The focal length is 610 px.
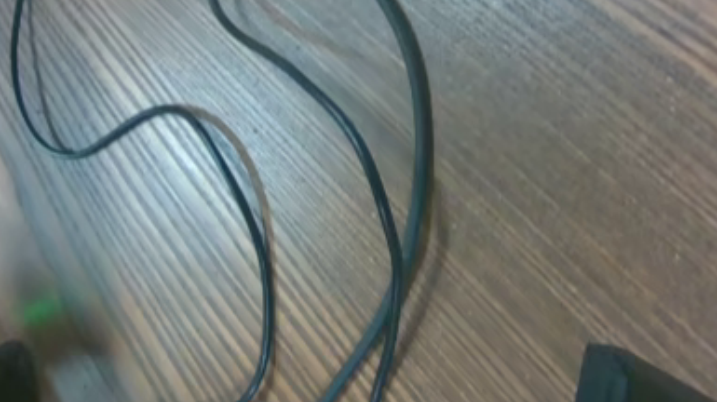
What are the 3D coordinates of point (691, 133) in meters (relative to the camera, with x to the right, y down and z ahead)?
(0.079, -0.016, 0.148)

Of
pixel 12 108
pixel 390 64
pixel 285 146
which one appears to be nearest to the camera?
pixel 390 64

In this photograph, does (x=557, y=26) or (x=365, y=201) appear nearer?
(x=557, y=26)

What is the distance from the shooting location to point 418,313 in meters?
0.196

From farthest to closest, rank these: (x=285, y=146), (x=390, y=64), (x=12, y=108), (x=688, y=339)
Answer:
1. (x=12, y=108)
2. (x=285, y=146)
3. (x=390, y=64)
4. (x=688, y=339)

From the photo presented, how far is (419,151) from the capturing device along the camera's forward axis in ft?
0.608

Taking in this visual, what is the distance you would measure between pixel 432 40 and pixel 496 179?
45mm

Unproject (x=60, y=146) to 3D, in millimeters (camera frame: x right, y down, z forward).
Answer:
(-150, -27, 292)

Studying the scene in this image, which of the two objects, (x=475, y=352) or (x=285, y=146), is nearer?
(x=475, y=352)

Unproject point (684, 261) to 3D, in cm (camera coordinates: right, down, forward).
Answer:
(7.9, 1.4, 15.4)

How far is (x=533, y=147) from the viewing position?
0.554 feet

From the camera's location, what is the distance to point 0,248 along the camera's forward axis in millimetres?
339

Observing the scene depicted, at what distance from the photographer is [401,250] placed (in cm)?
19.5

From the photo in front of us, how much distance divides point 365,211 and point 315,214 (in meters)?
0.021

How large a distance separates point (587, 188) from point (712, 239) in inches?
1.18

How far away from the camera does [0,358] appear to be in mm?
83

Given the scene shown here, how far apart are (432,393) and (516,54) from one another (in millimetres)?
107

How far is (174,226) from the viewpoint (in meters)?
0.253

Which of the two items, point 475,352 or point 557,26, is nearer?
point 557,26

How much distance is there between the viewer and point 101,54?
0.866ft

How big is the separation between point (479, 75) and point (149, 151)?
0.491 ft

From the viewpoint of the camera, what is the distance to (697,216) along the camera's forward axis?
0.496 feet

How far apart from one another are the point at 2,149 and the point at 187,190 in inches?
5.98
